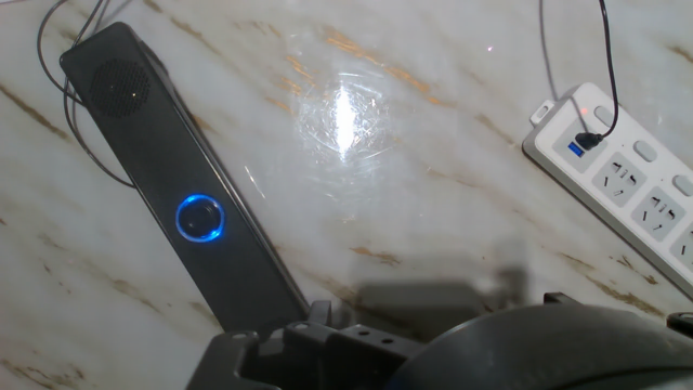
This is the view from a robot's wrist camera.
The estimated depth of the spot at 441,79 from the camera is 42.5 centimeters.
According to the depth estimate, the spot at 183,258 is 37.2 centimeters from the camera.
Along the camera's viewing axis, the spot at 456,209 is 42.7 centimeters out.
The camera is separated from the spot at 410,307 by 42.7 centimeters.
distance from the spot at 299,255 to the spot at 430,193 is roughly 12.7 centimeters
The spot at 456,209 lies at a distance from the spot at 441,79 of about 11.4 centimeters.
